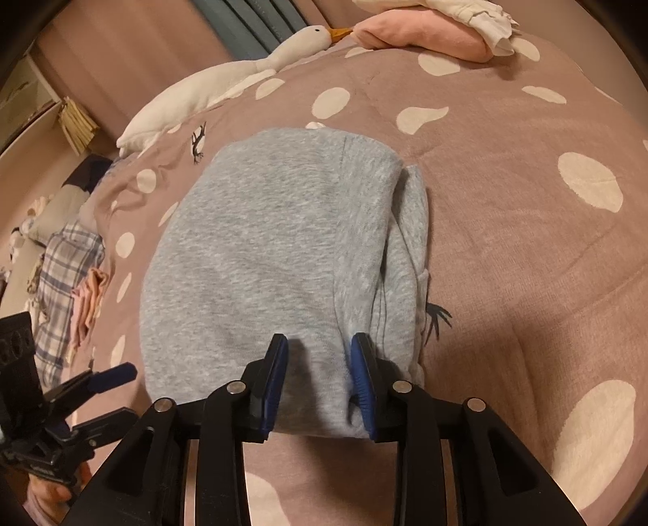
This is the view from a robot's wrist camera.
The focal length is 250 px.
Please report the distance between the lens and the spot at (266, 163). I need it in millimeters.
~169 millimeters

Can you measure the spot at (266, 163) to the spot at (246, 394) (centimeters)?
~15.7 centimeters

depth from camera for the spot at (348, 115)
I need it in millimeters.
~290 millimeters

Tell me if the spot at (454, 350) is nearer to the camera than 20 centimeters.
yes

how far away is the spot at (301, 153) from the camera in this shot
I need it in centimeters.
~16.4 centimeters

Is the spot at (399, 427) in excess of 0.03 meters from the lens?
yes

